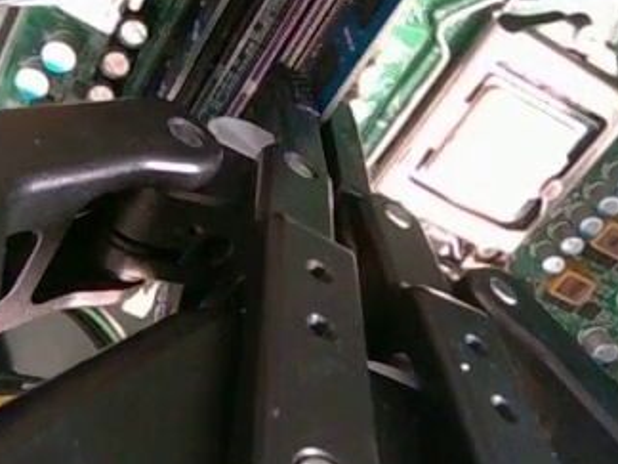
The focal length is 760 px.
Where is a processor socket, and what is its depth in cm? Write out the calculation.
Location: (523, 119)
Opposite edges: (435, 225), (573, 56)
Span in the image = √((573 − 435)² + (225 − 56)²) = 218 px
Real span ≈ 5.4 cm
Distance = focal length × real span / span in the image = 760 × 5.4 / 218 = 18.8 cm
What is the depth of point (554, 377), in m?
0.10
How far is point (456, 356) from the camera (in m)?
0.09
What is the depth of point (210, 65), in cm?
17.4
